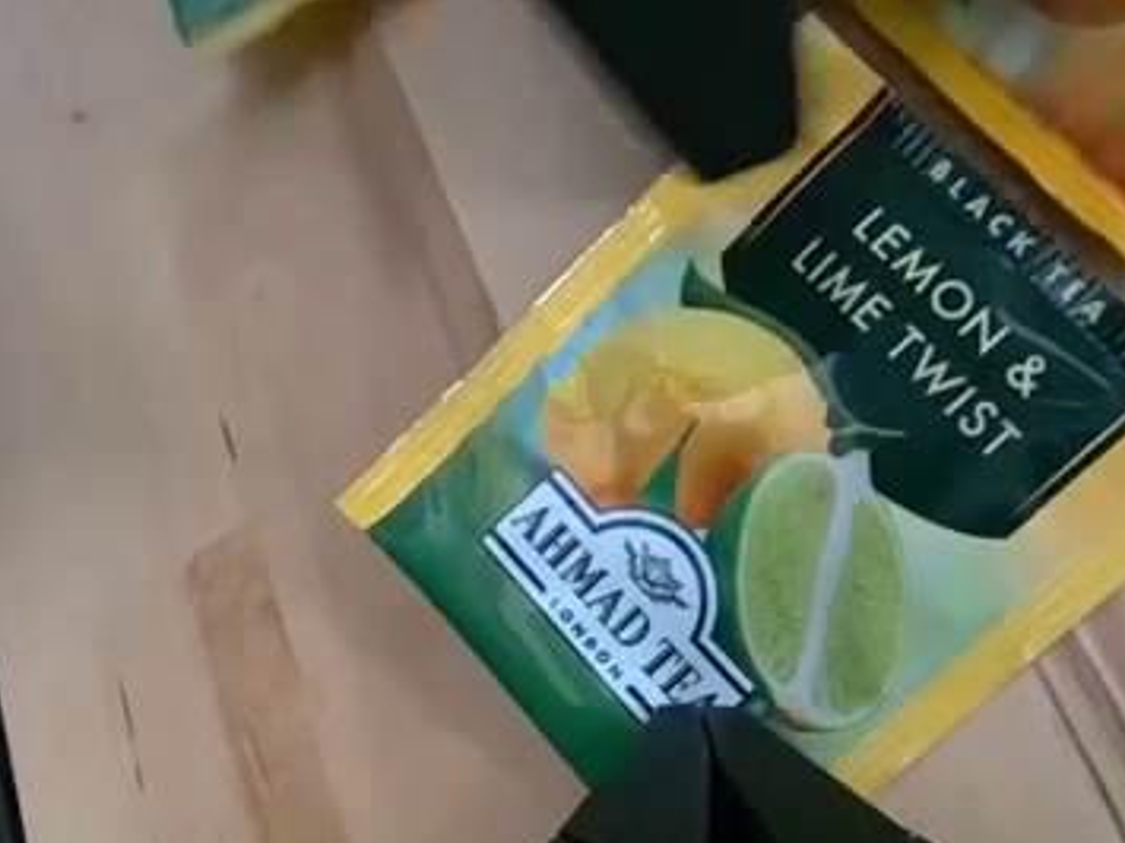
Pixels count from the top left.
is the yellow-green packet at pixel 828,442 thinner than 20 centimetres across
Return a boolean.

True

